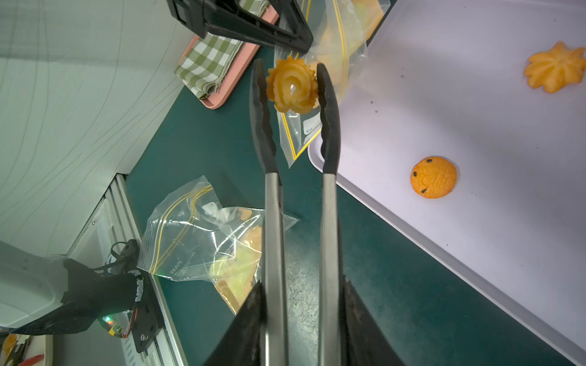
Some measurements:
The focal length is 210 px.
(1) The piped flower cookie at x=292, y=88 from the spot at x=490, y=192, distance?
[a] 21.4 cm [b] 15.3 cm [c] 10.9 cm
Solution: [a] 21.4 cm
(2) In the actual world, the spot at x=187, y=316 is how far from the spot at x=317, y=166?
[a] 48.5 cm [b] 31.9 cm
Solution: [b] 31.9 cm
(3) How far is the spot at x=479, y=341 located from the spot at x=312, y=41?
[a] 28.4 cm [b] 41.6 cm [c] 19.4 cm
Solution: [a] 28.4 cm
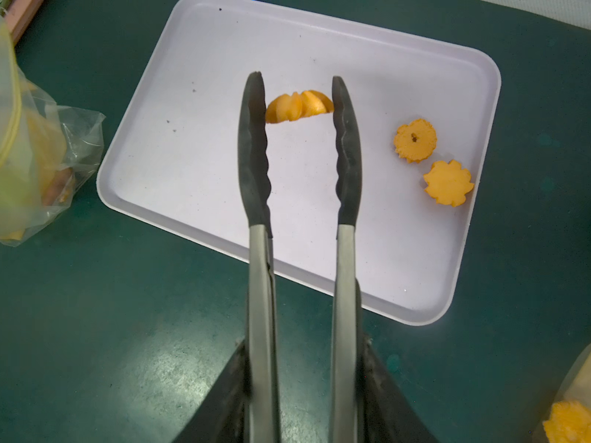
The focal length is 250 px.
(4) The spot at x=501, y=89 from the bench at x=90, y=325, distance?
[a] 73.6 cm [b] 108.8 cm [c] 49.8 cm
Solution: [c] 49.8 cm
(5) In the actual world, the tray at x=186, y=153 is how far from the spot at x=81, y=428?
[a] 60.1 cm [b] 13.1 cm [c] 28.0 cm [d] 128.8 cm
Solution: [c] 28.0 cm
(6) How far is the spot at x=508, y=107 located from the spot at x=112, y=361?
[a] 47.9 cm [b] 101.5 cm
Solution: [a] 47.9 cm
